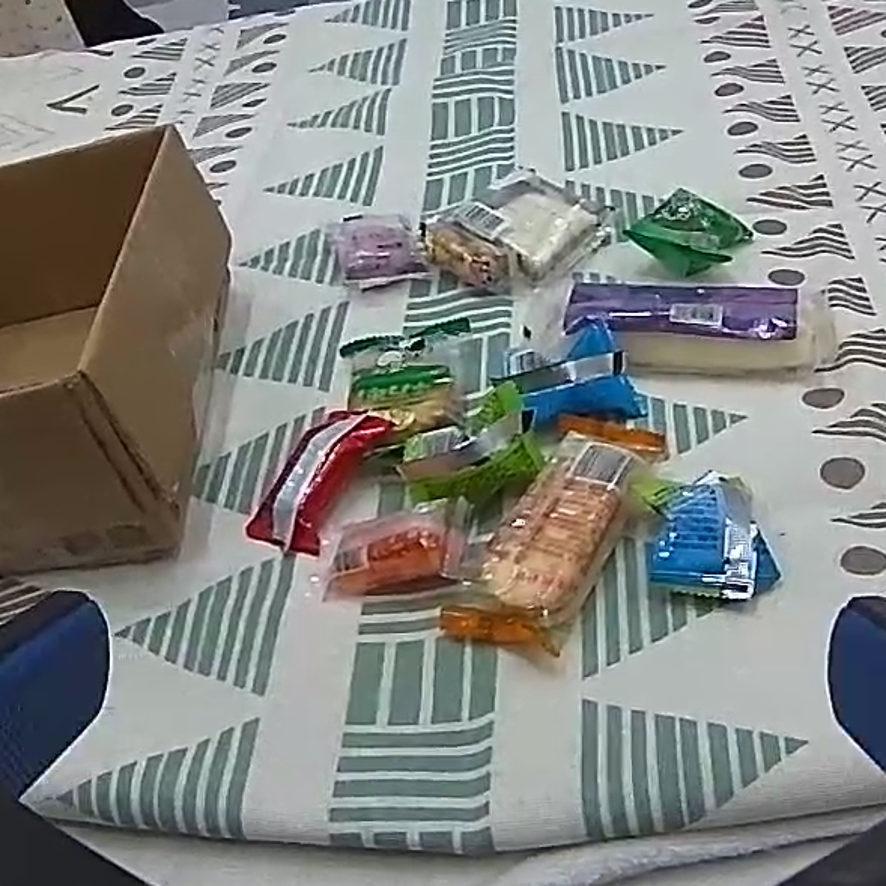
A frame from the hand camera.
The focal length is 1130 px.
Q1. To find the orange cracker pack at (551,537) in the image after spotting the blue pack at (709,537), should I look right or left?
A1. left

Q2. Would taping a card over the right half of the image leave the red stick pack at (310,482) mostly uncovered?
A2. yes

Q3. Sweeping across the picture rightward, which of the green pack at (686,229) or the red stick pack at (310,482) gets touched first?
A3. the red stick pack

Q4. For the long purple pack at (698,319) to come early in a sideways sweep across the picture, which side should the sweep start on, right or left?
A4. right

